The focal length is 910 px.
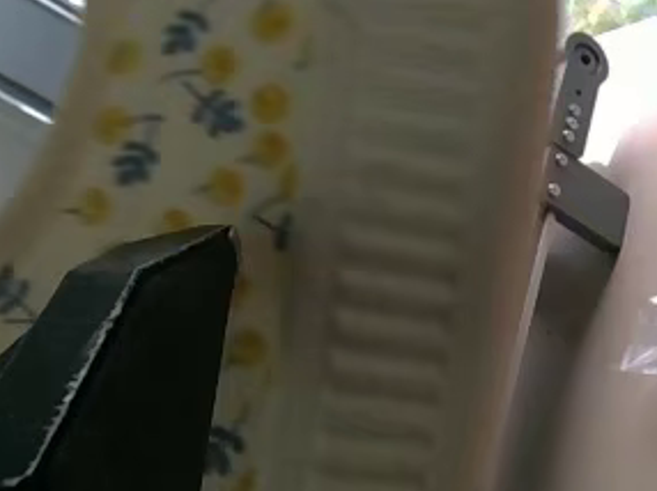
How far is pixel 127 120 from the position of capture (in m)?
0.130

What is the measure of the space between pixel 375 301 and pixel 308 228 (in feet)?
0.044

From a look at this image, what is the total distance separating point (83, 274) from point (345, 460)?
0.145 ft

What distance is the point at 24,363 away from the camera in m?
0.069

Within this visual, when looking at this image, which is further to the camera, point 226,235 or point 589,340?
point 589,340

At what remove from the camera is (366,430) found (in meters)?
0.110

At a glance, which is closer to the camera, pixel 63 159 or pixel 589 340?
pixel 63 159

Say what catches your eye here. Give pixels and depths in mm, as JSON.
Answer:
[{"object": "ribbed sole", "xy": [410, 143], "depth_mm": 111}]

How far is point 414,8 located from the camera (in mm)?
114

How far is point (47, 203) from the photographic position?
0.132 metres

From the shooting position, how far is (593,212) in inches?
20.54

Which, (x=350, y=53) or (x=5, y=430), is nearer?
(x=5, y=430)

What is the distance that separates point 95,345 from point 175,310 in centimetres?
1.4

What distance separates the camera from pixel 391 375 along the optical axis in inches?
4.32

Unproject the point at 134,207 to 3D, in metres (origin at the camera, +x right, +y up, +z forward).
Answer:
(-0.025, 0.005, 0.124)

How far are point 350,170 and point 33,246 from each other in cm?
4.7

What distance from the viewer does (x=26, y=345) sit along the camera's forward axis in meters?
0.071

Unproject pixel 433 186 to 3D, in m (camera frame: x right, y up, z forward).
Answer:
(0.013, 0.007, 0.110)
